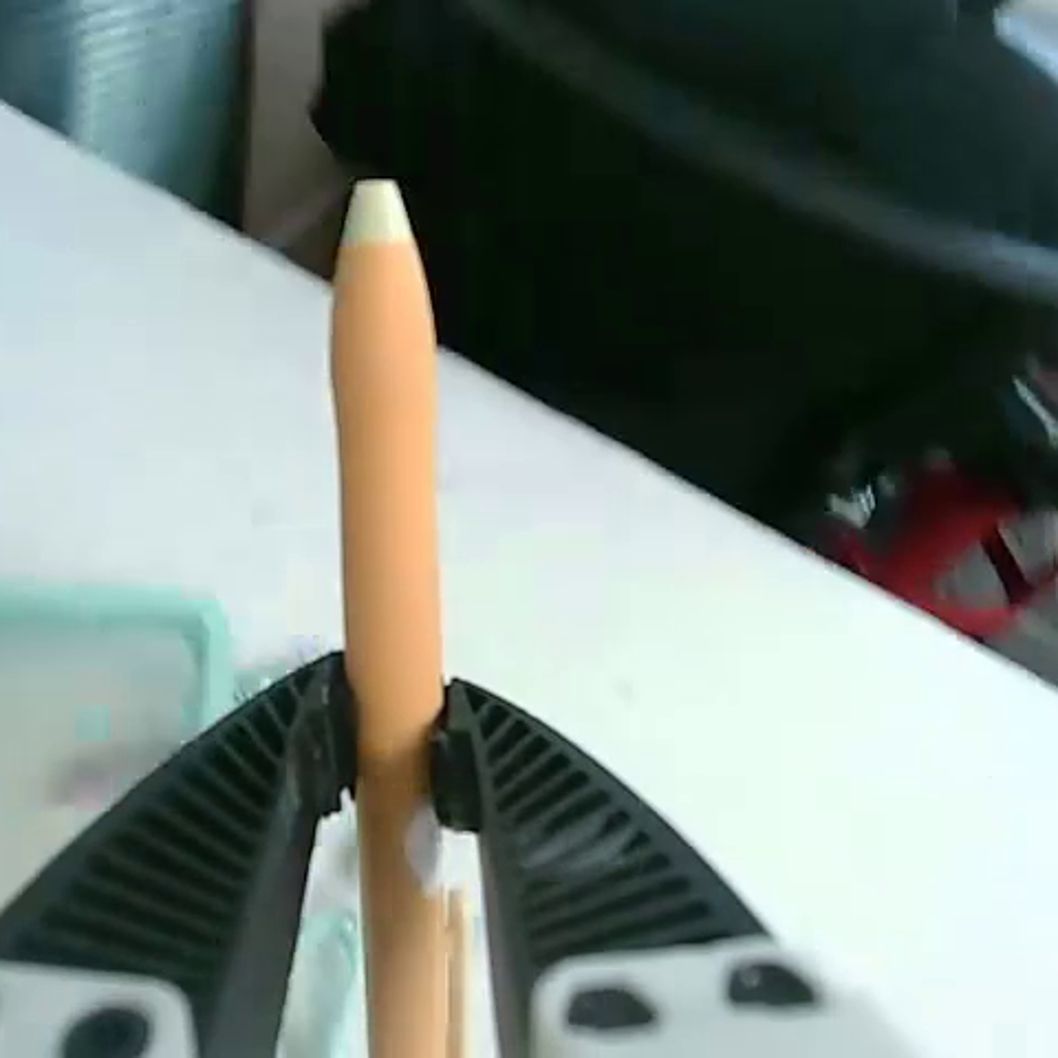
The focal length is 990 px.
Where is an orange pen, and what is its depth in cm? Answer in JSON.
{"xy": [380, 331], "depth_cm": 11.7}
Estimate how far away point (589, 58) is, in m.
0.54
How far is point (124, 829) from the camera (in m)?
0.10
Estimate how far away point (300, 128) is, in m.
1.28
